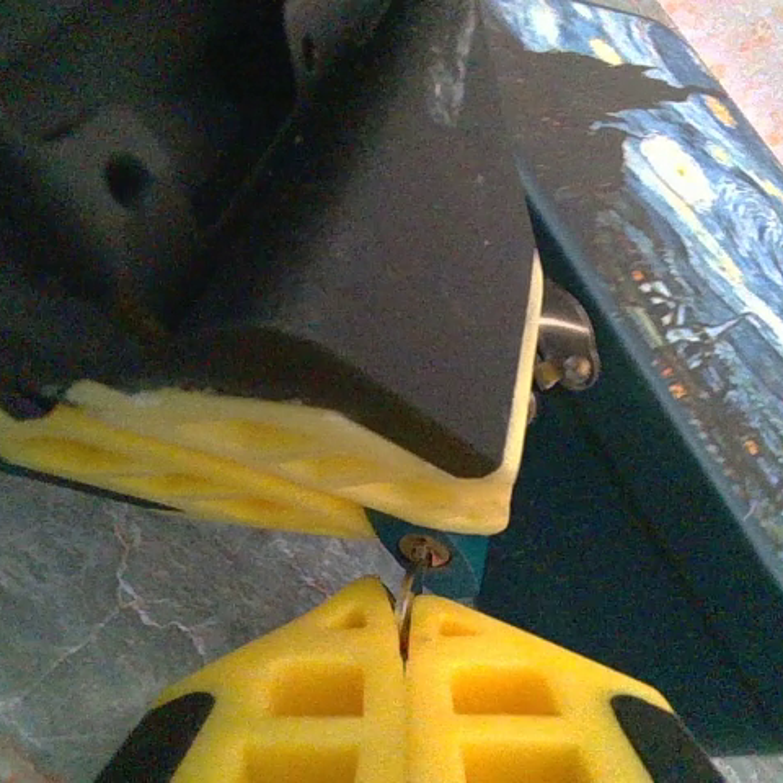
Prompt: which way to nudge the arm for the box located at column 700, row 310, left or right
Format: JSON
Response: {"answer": "right"}

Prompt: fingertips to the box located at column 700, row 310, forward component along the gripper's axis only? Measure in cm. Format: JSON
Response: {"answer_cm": 4.6}

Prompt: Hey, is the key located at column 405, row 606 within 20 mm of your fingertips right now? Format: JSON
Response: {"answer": true}

